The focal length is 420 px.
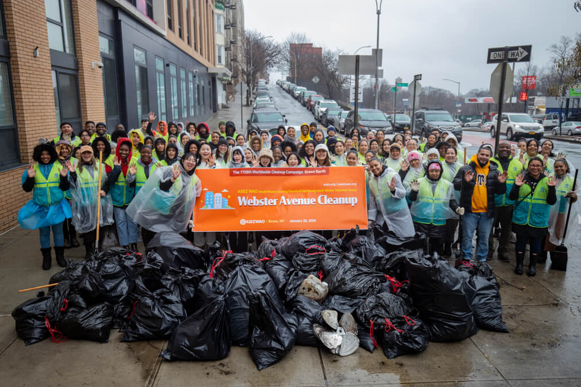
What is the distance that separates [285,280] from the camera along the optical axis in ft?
15.4

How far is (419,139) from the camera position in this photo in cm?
1683

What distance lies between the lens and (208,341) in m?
3.80

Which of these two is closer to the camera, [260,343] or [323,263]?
[260,343]

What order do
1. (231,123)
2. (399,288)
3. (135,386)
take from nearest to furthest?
(135,386) → (399,288) → (231,123)

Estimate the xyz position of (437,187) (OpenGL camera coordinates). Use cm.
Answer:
(210, 8, -600)

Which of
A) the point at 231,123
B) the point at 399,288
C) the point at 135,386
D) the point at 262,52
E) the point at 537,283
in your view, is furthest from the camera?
the point at 262,52

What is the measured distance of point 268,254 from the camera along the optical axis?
212 inches

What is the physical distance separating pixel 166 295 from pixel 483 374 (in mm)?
3092

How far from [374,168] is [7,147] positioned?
678cm

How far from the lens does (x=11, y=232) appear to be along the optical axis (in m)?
7.67

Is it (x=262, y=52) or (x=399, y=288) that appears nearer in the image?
(x=399, y=288)

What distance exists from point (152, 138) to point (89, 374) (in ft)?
20.3

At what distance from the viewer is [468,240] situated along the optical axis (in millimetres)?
6232

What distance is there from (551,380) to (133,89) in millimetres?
14518

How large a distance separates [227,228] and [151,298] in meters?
2.12

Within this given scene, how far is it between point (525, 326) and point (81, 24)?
11302mm

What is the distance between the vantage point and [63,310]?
166 inches

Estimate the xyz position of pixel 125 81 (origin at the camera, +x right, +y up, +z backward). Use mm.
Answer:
(-5462, 3711, -13946)

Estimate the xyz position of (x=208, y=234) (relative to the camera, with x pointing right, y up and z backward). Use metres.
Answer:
(-1.28, -0.64, -6.60)

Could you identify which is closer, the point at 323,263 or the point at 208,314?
the point at 208,314

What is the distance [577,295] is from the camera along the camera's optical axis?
534cm

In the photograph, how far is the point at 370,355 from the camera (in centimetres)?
399
